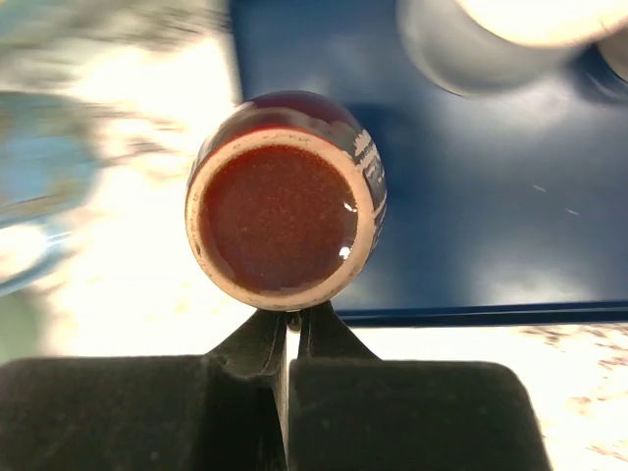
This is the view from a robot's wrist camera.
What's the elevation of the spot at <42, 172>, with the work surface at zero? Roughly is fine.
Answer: It's 5 cm up.
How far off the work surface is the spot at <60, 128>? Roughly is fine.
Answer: Its height is 3 cm.
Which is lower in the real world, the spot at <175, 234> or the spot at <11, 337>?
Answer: The spot at <175, 234> is lower.
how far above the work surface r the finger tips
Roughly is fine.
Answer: The drop is 10 cm.
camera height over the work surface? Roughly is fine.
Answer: The camera is at 23 cm.
